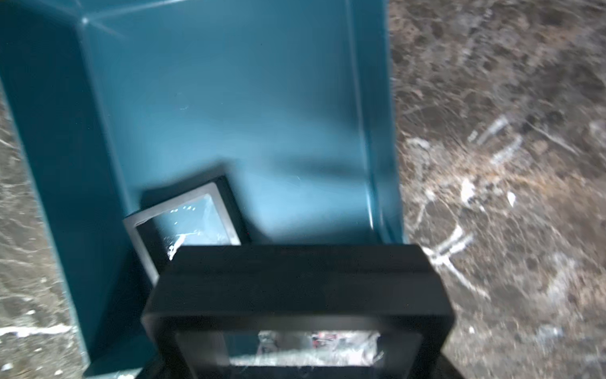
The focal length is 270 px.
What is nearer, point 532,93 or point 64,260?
point 64,260

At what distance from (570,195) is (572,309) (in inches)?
3.20

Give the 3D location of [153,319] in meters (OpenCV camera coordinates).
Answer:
(-0.031, 0.025, 0.055)

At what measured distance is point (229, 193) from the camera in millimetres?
188

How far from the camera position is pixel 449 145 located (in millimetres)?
186

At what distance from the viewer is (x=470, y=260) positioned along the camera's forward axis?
20.0 centimetres

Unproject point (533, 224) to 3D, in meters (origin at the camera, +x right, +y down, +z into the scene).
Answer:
(0.162, 0.023, 0.195)

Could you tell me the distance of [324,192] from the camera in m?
0.192

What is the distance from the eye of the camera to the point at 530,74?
0.585ft

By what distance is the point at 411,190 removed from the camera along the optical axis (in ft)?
0.631

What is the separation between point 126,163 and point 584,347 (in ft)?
1.192

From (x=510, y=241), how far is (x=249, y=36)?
22.5 cm

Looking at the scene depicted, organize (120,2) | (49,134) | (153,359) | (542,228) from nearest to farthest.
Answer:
(153,359)
(49,134)
(120,2)
(542,228)

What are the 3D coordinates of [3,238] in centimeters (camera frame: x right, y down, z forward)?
(-23.3, 3.5, 20.4)

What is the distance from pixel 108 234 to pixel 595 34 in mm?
335

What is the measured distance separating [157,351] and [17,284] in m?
0.247

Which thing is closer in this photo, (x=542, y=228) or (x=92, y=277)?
(x=92, y=277)

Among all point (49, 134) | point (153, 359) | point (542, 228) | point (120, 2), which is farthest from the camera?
point (542, 228)

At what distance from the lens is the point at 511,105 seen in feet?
0.596

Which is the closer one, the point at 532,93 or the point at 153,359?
the point at 153,359

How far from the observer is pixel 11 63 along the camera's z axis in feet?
0.416

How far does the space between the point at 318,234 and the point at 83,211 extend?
0.150m

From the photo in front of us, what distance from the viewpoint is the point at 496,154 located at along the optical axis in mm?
187
